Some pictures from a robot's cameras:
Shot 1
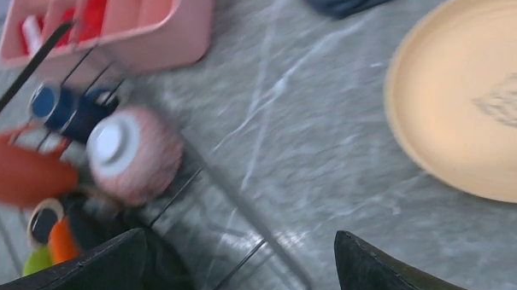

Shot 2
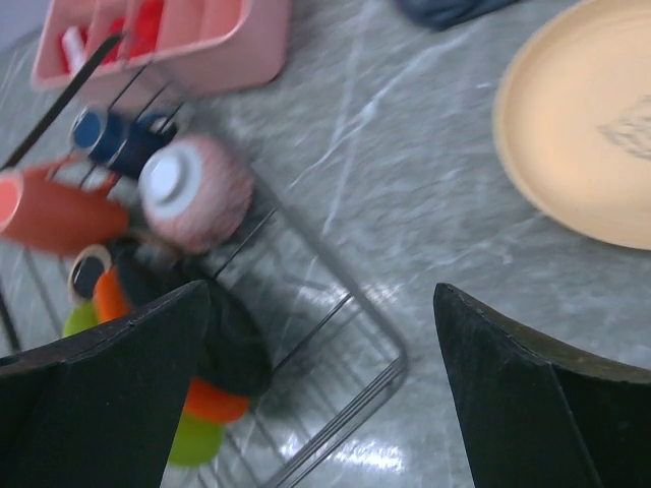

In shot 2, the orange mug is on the left.
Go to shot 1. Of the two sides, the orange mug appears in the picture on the left.
